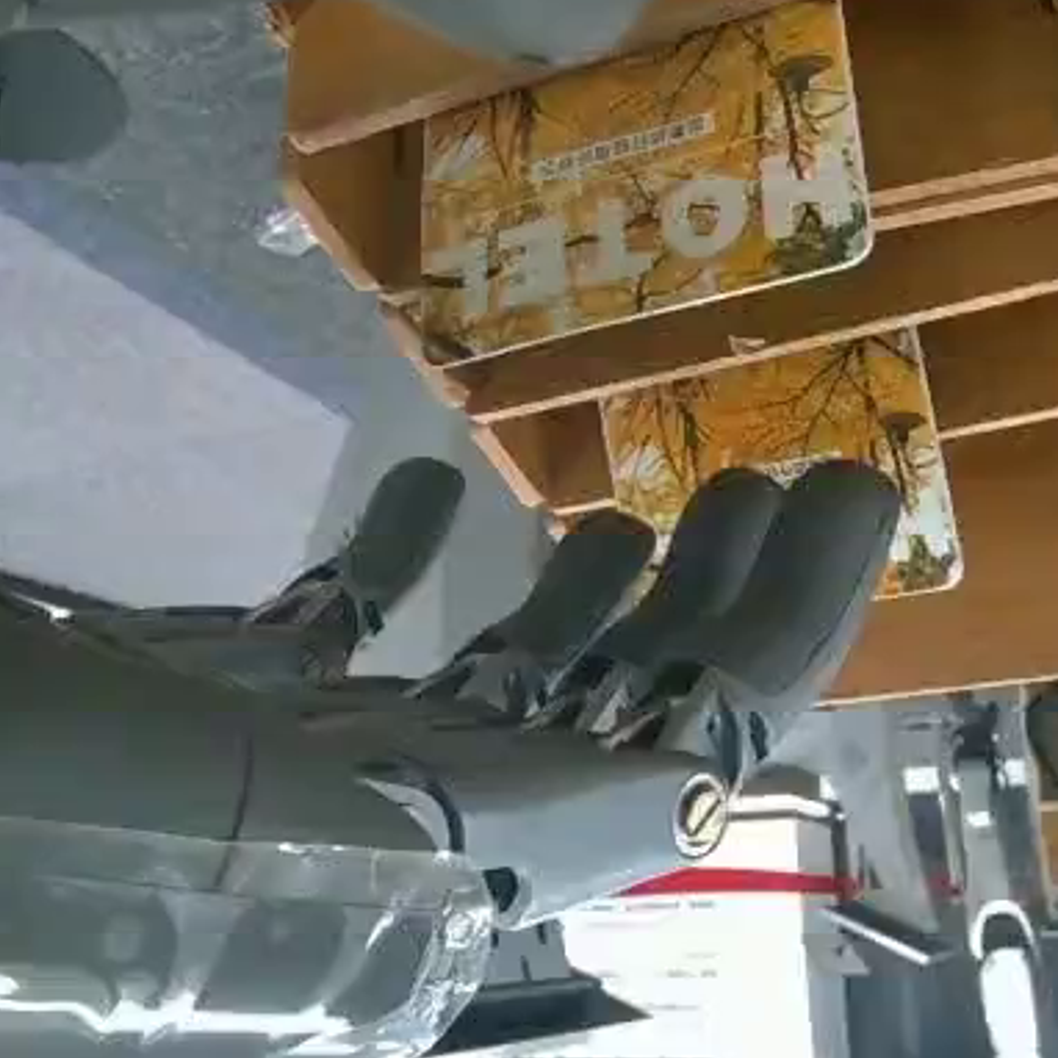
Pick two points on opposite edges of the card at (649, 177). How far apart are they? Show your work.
Actual size ≈ 5.5 cm
Endpoints: (421, 232), (857, 127)
Size in the image = √((857 − 421)² + (232 − 127)²) = 448 px
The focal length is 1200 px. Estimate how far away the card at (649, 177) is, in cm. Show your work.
Depth = focal length × actual size ÷ size in the image = 1200 × 5.5 ÷ 448 = 14.7 cm
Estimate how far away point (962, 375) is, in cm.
19.3
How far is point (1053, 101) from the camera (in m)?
0.155
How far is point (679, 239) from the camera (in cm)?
13.6
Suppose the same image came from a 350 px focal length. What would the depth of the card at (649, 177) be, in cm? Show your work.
Depth = focal length × actual size ÷ size in the image = 350 × 5.5 ÷ 448 = 4.3 cm
